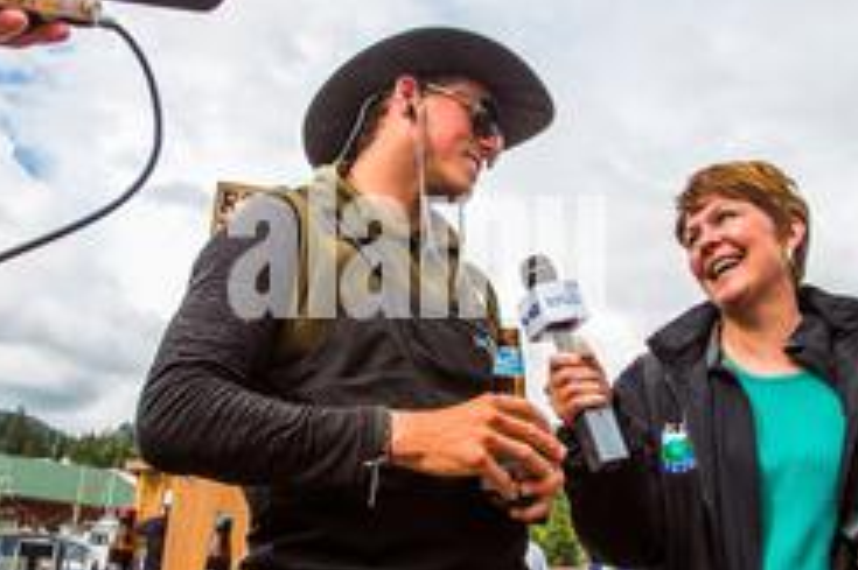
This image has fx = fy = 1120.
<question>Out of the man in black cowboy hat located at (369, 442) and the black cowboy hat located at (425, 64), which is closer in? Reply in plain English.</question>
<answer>Looking at the man in black cowboy hat located at (369, 442) and the black cowboy hat located at (425, 64), what sits nearer the lens is the man in black cowboy hat.</answer>
